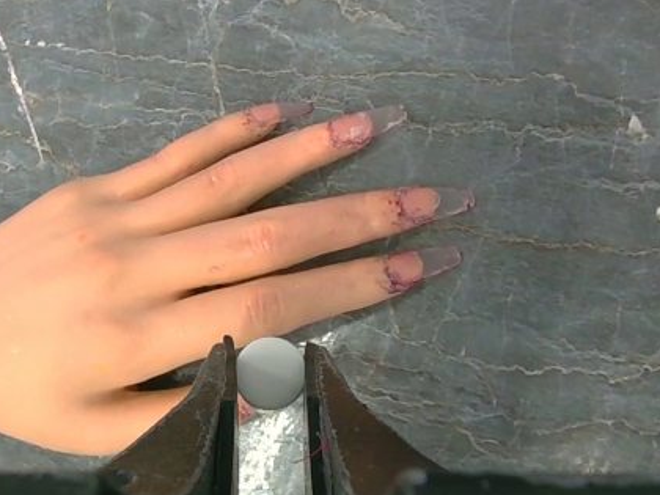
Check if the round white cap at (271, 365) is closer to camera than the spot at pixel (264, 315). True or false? true
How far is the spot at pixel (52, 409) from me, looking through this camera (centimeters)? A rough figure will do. 18 centimeters
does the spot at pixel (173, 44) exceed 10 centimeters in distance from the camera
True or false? true
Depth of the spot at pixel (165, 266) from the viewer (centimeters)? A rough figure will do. 17 centimeters
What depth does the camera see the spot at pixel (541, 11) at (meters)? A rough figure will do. 0.19 meters
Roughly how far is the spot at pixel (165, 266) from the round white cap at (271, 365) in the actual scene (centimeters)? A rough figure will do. 6 centimeters
